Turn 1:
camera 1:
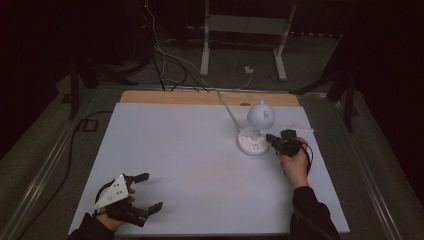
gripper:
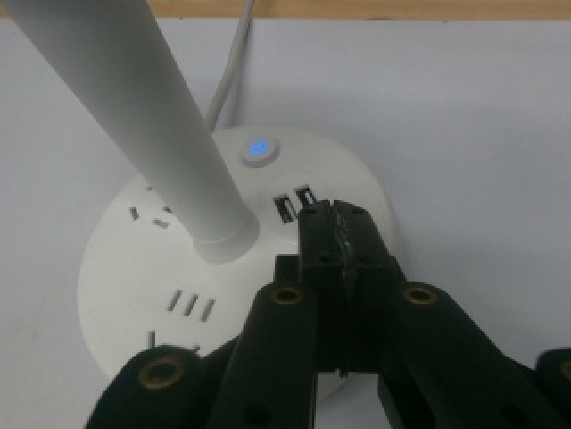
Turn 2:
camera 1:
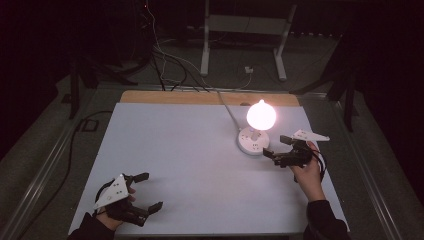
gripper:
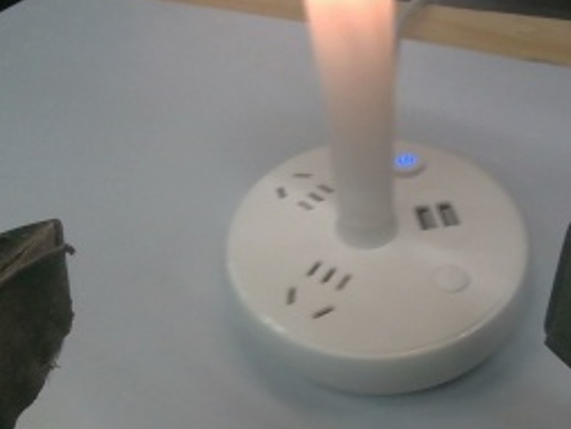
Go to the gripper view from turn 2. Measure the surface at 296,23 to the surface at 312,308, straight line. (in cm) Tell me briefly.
Approximately 29.5 centimeters.
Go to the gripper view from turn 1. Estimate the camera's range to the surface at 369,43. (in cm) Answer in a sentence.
The camera is 24.1 centimeters from the surface at 369,43.
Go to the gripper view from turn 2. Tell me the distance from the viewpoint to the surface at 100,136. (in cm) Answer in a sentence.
It's roughly 32.8 centimeters from the lens.
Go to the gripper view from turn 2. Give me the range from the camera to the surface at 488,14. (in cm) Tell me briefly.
Depth: 39.9 centimeters.
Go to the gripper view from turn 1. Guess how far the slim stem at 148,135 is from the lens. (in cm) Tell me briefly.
Looks like 8.9 centimeters.
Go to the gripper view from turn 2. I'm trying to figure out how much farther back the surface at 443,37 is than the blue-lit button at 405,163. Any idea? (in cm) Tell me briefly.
by 16.2 centimeters
